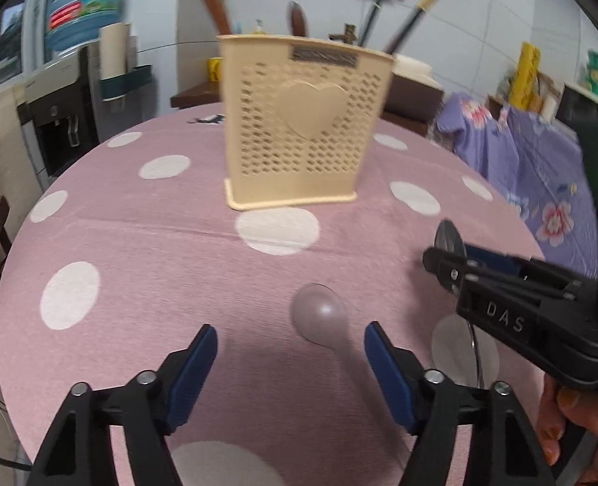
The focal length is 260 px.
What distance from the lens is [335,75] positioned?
0.532 ft

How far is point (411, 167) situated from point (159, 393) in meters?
0.404

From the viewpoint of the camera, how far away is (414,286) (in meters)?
0.188

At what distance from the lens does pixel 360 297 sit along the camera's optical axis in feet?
0.576

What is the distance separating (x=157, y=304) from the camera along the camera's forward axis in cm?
15.1

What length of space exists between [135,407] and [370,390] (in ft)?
0.407

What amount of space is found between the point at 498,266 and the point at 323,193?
172mm

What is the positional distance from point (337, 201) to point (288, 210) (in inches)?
2.11

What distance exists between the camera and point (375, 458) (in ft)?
0.316

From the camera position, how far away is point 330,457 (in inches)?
3.82

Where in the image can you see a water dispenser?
(62, 106)

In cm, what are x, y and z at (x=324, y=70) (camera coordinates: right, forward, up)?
(2.0, 15.8, 12.8)

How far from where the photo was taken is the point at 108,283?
15.5cm

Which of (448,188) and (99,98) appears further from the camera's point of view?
(99,98)

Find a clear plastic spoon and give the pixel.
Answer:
[320, 314]

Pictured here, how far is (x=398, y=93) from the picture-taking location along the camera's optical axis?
576 mm

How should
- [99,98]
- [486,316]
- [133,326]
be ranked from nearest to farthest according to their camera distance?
1. [486,316]
2. [133,326]
3. [99,98]

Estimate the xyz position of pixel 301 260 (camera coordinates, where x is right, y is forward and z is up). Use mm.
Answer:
(2, 195, -13)

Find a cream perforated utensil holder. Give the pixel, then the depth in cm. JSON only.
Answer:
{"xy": [303, 121], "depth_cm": 18.6}

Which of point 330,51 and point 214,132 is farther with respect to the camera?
point 214,132
